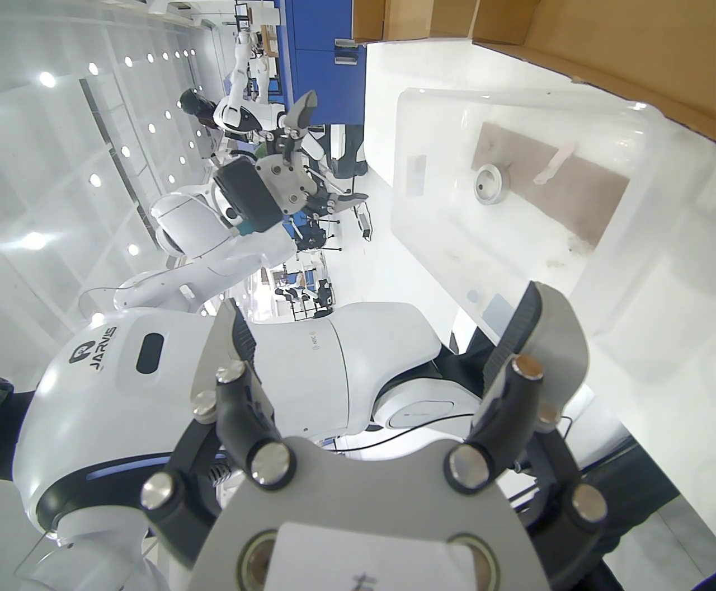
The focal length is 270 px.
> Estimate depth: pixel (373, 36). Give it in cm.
Roughly 52.5 cm from the viewpoint.
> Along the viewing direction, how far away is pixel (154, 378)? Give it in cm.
Its depth is about 32.2 cm.
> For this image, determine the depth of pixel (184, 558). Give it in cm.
It's 5.2 cm away.
